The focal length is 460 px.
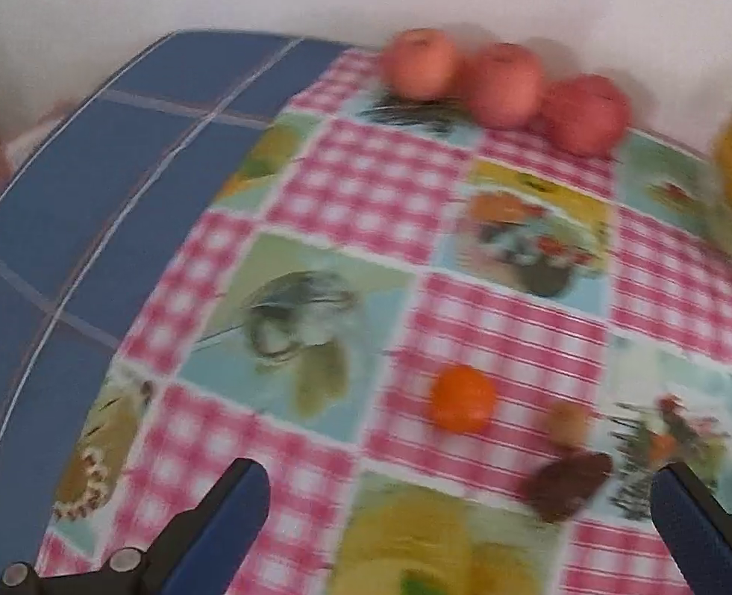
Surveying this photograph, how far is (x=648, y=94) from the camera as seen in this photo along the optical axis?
0.353m

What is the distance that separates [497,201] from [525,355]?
0.119 metres

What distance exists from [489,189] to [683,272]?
0.162 m

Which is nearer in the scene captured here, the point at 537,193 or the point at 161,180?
the point at 537,193

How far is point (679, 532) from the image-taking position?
0.243ft

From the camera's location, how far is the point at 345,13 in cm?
42.6

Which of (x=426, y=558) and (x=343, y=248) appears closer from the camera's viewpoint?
(x=426, y=558)

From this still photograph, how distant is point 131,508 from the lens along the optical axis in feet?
0.707

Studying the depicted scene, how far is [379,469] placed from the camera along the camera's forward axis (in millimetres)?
226

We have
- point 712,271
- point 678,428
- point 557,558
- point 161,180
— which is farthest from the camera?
point 161,180

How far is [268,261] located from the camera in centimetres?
29.6

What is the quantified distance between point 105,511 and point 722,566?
28.0cm

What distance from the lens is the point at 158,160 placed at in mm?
360

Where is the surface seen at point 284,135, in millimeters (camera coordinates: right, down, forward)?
(-71, -133, 360)

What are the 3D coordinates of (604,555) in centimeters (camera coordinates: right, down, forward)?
(12.2, 13.9, 19.2)

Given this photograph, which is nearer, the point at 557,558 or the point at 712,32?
the point at 557,558

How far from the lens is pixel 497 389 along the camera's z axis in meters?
0.247

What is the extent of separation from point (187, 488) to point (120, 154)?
12.01 inches

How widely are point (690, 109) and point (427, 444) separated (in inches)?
15.85

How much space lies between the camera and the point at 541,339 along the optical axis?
0.260m

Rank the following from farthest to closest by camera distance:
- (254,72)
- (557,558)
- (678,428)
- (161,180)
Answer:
(254,72), (161,180), (678,428), (557,558)

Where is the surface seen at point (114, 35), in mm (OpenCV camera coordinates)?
(-397, -389, 532)

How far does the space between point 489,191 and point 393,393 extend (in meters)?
0.166
